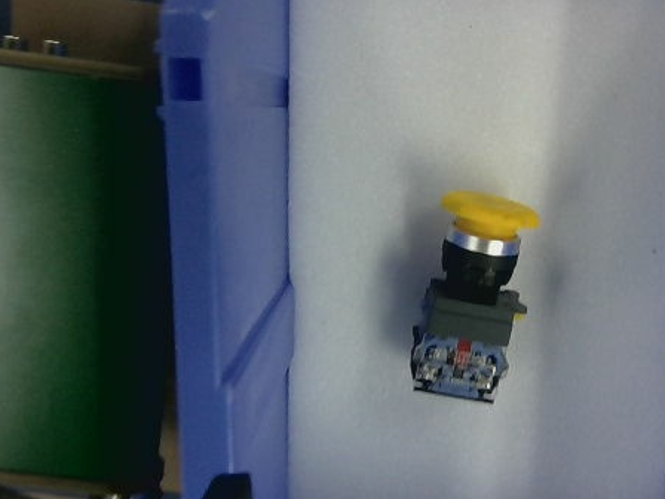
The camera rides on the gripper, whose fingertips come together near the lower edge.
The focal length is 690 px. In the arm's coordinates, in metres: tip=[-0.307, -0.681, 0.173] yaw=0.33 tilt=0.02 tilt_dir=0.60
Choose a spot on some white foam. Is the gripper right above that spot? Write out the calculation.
White foam: pixel (546, 80)
Where the gripper would land: (429, 357)
Gap right in the picture ≈ 0.049 m
Gap up in the picture ≈ 0.106 m
Picture right, in the arm's axes = (cos(yaw), sin(yaw)) = (cos(0.33), sin(0.33)) = (0.946, 0.324)
Picture up, in the arm's axes = (-sin(yaw), cos(yaw)) = (-0.324, 0.946)
Move = gap right × picture right + gap up × picture up = 0.049 × (0.946, 0.324) + 0.106 × (-0.324, 0.946) = (0.012, 0.116) m
Target = tip + move = (-0.307, -0.681) + (0.012, 0.116) = (-0.295, -0.565) m
Length of the move = √(0.012² + 0.116²) = 0.117 m
Lined up (within 0.02 m)? 0.117 ≥ 0.02, so no
